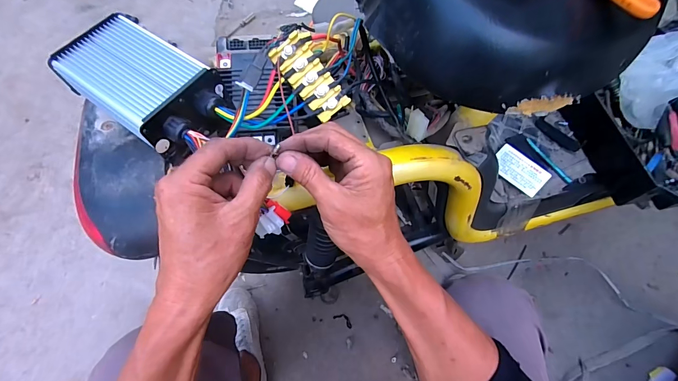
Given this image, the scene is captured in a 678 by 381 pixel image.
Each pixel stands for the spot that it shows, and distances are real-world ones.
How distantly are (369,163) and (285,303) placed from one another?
679 millimetres

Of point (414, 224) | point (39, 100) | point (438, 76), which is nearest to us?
point (438, 76)

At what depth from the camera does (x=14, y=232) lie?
0.928 meters

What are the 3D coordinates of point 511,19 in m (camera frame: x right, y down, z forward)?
(0.127, -0.126, 0.247)

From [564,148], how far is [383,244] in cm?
48.6

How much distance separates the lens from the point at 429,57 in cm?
27.2

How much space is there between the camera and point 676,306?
0.781 meters

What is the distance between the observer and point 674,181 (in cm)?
53.3

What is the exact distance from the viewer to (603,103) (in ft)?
1.813

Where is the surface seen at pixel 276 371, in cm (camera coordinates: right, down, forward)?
(-14.4, 42.1, 78.2)

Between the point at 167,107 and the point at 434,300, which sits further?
the point at 167,107

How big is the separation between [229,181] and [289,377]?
2.138 feet

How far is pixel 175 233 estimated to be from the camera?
0.237m

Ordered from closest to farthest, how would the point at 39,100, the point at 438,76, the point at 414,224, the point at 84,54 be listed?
the point at 438,76
the point at 84,54
the point at 414,224
the point at 39,100

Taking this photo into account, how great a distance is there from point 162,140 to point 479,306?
0.366 metres

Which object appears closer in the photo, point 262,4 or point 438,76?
point 438,76

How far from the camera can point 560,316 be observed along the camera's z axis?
802mm

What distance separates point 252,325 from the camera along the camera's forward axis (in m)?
0.783

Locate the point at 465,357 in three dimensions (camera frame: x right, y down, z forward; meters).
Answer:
(0.106, 0.140, 0.281)

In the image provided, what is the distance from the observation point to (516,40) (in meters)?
0.244

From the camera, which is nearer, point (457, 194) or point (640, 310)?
point (457, 194)

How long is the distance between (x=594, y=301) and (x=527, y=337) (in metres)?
0.622

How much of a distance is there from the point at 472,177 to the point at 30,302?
42.21 inches
